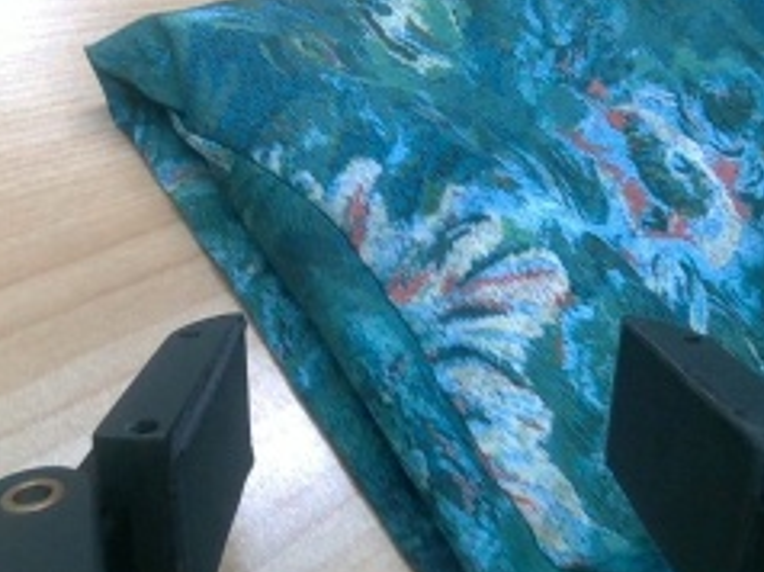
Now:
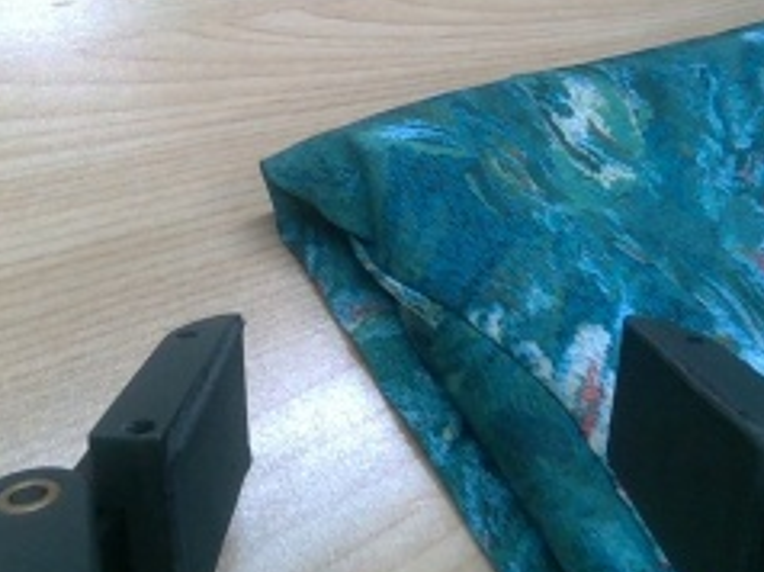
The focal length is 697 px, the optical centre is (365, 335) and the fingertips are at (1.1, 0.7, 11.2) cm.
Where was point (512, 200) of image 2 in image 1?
[302, 65]
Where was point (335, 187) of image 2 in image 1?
[149, 65]
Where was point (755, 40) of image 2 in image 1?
out of view
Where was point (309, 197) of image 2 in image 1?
[127, 75]
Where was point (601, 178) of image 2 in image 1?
[417, 65]
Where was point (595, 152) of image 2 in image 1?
[412, 44]
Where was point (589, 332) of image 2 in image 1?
[360, 163]
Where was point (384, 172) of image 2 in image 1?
[186, 44]
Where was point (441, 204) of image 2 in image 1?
[234, 67]
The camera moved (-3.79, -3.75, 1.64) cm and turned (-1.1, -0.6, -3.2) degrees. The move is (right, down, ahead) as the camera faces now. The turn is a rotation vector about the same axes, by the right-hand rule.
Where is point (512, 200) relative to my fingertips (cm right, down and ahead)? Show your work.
Same point in image 1: (302, 65)
Lens distortion: small
With the camera's turn undone = (302, 65) rotated by (1.1, 0.6, 3.2) degrees = (325, 47)
Disparity in x = 325 − 512 = -187 px
Pixels from centre = 325 − 365 = -40 px
Depth = (focal length × move right − pixels from centre × move ahead) ÷ disparity = (697 × (-3.79) − (-40) × 1.64) ÷ (-187) = (-2641.63 − (-65.6)) ÷ (-187) = -2576.03 ÷ (-187) = 13.8 cm
Right of the camera = (x − centre x) × depth ÷ focal length = (512 − 365) × 13.8 ÷ 697 = 2.9 cm
Down from the camera = (y − centre y) × depth ÷ focal length = (200 − 335) × 13.8 ÷ 697 = -2.7 cm
From the fingertips = (right, down, depth) − fingertips = (2.9, -2.7, 13.8) − (1.1, 0.7, 11.2) = (1.8, -3.4, 2.6) cm
Would the fingertips close on that exact spot? no
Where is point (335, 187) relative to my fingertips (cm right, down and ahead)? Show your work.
Same point in image 1: (149, 65)
Lens distortion: small
With the camera's turn undone = (149, 65) rotated by (1.1, 0.6, 3.2) degrees = (171, 39)
Disparity in x = 171 − 335 = -164 px
Pixels from centre = 171 − 365 = -194 px
Depth = (focal length × move right − pixels from centre × move ahead) ÷ disparity = (697 × (-3.79) − (-194) × 1.64) ÷ (-164) = (-2641.63 − (-318.16)) ÷ (-164) = -2323.47 ÷ (-164) = 14.2 cm
Right of the camera = (x − centre x) × depth ÷ focal length = (335 − 365) × 14.2 ÷ 697 = -0.6 cm
Down from the camera = (y − centre y) × depth ÷ focal length = (187 − 335) × 14.2 ÷ 697 = -3.0 cm
From the fingertips = (right, down, depth) − fingertips = (-0.6, -3.0, 14.2) − (1.1, 0.7, 11.2) = (-1.7, -3.7, 3.0) cm
Would the fingertips close on that exact spot? no
